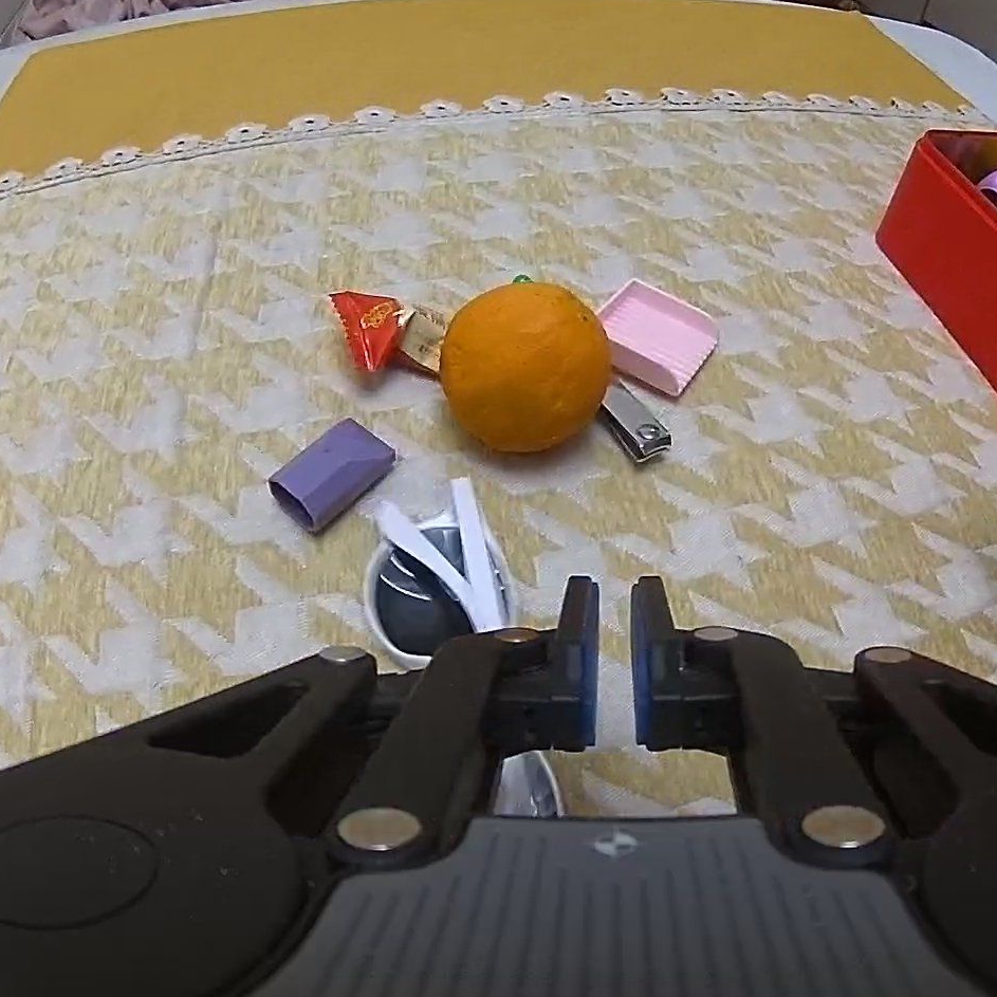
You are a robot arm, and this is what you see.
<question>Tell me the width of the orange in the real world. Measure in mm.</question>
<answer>52 mm</answer>
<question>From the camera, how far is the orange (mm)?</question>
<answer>229 mm</answer>
